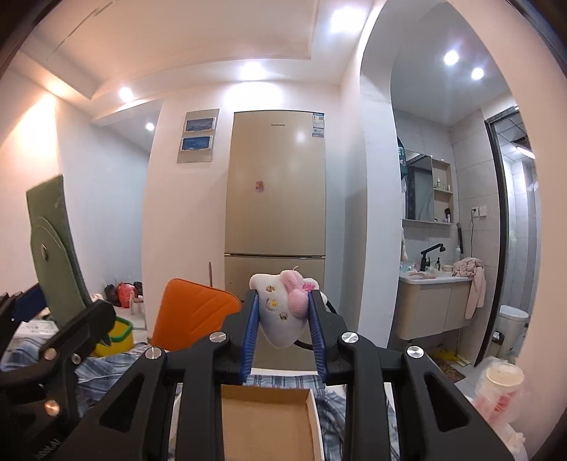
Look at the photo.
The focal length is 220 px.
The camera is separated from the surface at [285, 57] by 130 cm.
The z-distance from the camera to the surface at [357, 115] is 127 cm.
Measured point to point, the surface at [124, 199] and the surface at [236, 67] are 243 cm apart.
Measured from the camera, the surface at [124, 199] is 256 cm away.
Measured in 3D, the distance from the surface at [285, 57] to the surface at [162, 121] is 125 cm.
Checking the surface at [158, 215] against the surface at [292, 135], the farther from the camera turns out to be the surface at [158, 215].
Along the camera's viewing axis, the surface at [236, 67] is 141 cm out.
